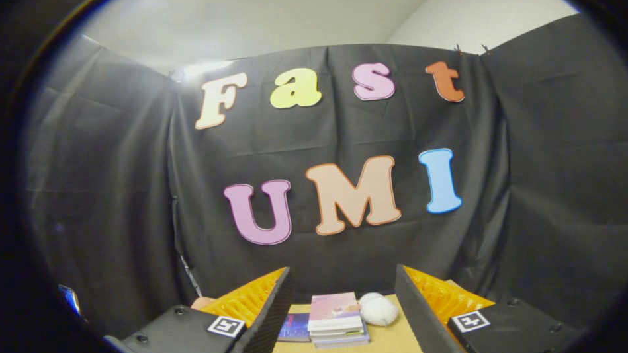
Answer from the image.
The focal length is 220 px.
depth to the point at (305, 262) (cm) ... 89.1
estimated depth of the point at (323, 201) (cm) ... 90.1
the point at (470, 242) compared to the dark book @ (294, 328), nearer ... dark book @ (294, 328)
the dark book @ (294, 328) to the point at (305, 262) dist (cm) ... 36.7
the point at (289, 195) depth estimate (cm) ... 92.1
